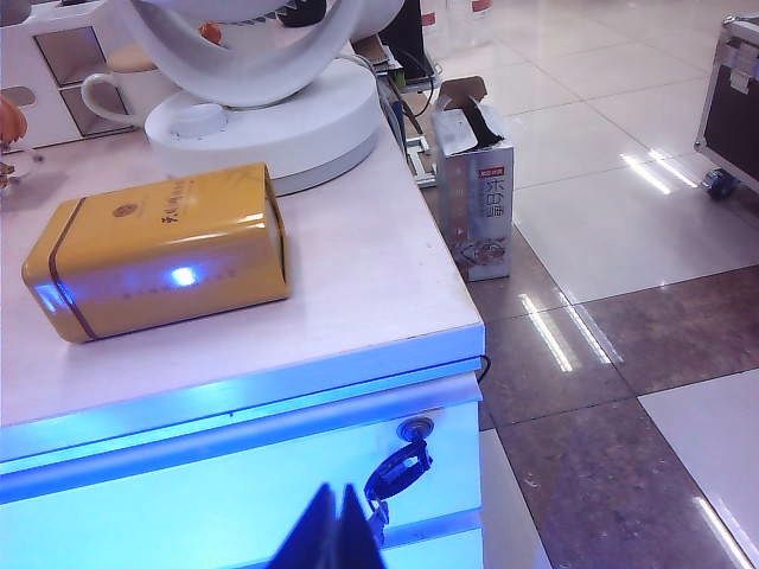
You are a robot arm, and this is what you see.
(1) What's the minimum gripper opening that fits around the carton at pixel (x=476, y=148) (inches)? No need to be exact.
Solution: 7 inches, roughly.
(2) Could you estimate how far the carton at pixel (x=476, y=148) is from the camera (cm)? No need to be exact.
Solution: About 127 centimeters from the camera.
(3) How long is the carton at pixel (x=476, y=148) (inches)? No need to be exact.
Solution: Roughly 21 inches at its longest.
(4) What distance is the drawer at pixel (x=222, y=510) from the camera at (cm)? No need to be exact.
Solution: 35 centimeters from the camera.
